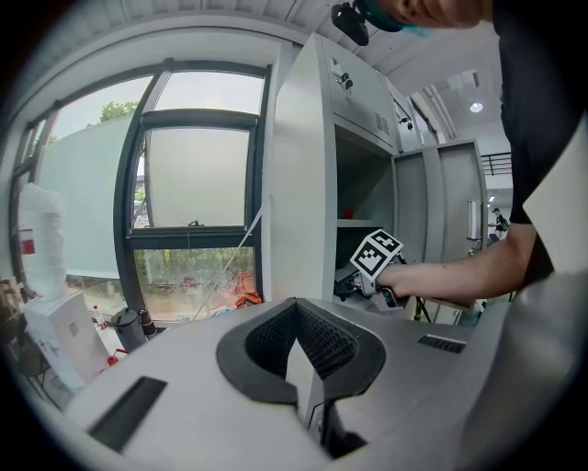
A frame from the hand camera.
Distance to the surface at 389,143 exceeds distance to the surface at 385,237 by how much?
Options: 0.026 m | 0.086 m | 0.057 m | 0.038 m
-> 0.086 m
How far is the locker at 299,184 from me, looking through this camera?
Options: 0.608 m | 1.750 m | 0.358 m | 1.032 m
-> 0.358 m
Which lies at the greater depth: the surface at 288,137 or the surface at 170,259?
Options: the surface at 288,137 | the surface at 170,259
-> the surface at 170,259
Let me know the depth of the surface at 267,153.
Options: 0.380 m | 1.424 m | 2.754 m | 0.736 m
-> 0.736 m
I need the actual distance from the surface at 267,153 to the locker at 299,184, not the on-screen one.
Options: 0.281 m | 0.535 m
-> 0.535 m
Which one's nearer, the surface at 303,330 or the surface at 273,212?
Options: the surface at 303,330 | the surface at 273,212
-> the surface at 303,330
Calculate the distance from the surface at 170,259 to the surface at 273,212.
Options: 0.201 m | 0.837 m | 0.099 m | 0.410 m
-> 0.837 m
how far the surface at 389,143 from the surface at 288,137
Options: 0.074 m | 0.720 m | 0.337 m | 0.158 m
-> 0.337 m
